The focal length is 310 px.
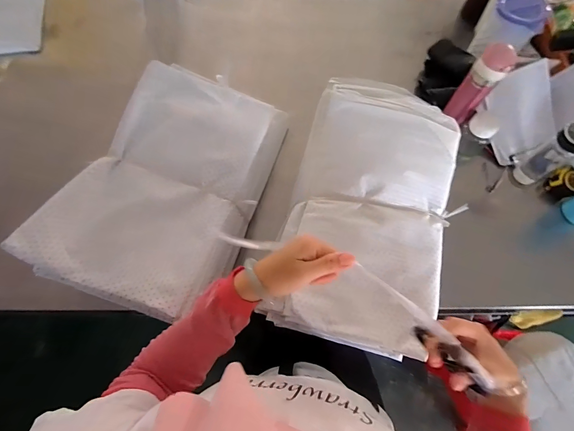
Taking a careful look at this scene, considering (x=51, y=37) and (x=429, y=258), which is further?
(x=51, y=37)

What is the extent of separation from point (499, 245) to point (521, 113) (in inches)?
15.29

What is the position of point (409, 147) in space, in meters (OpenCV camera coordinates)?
(0.244, -0.135, 0.608)

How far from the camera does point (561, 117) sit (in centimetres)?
75.0

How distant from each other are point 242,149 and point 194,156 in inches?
3.82

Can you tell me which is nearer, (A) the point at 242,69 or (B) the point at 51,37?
(A) the point at 242,69

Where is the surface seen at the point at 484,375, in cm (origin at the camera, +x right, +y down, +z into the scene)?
(22.8, 18.4, 34.6)

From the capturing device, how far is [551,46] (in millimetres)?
804

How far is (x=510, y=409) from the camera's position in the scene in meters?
0.37

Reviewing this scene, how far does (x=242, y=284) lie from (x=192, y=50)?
1175mm

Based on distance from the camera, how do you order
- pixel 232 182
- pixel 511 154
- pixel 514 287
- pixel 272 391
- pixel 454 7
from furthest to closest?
pixel 454 7 → pixel 514 287 → pixel 511 154 → pixel 232 182 → pixel 272 391

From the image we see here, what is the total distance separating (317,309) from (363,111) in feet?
1.31

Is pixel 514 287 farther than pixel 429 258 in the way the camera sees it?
Yes

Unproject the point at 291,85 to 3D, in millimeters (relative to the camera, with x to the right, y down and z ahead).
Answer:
(15, -422, 1002)

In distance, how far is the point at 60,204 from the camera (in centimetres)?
53.1

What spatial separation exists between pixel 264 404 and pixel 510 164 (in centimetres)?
83.0

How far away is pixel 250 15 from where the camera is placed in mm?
894

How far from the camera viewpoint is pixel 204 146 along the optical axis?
24.74 inches

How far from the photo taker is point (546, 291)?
808mm

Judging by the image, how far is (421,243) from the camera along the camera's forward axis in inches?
21.54

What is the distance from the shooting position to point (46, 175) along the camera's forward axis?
46.09 inches

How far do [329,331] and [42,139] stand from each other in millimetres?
1244

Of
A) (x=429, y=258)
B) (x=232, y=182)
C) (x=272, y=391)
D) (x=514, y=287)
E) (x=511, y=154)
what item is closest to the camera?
(x=272, y=391)
